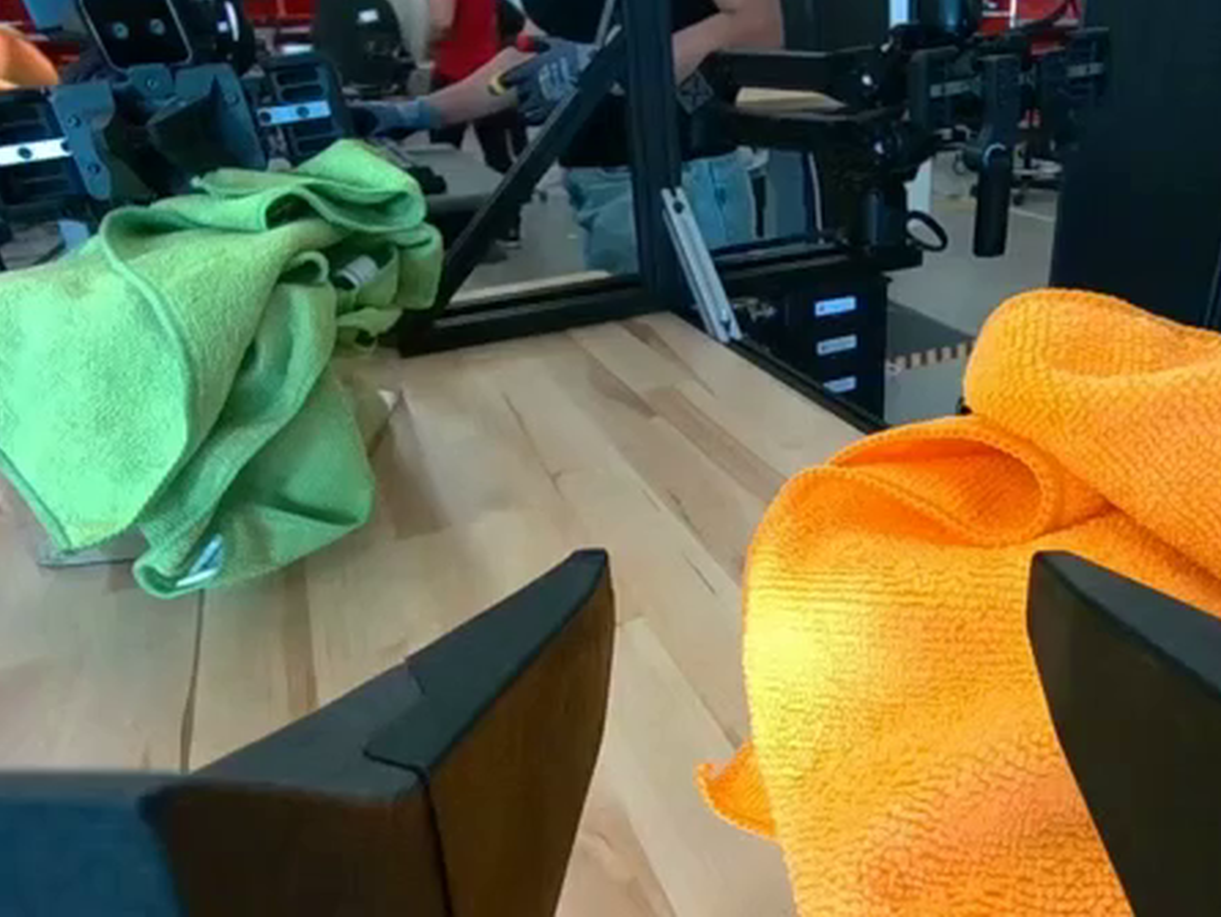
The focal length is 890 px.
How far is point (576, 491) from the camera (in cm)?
49.7
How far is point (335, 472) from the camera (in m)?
0.42
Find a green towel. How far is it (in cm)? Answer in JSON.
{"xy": [119, 365], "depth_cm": 36.5}
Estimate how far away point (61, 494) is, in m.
0.36
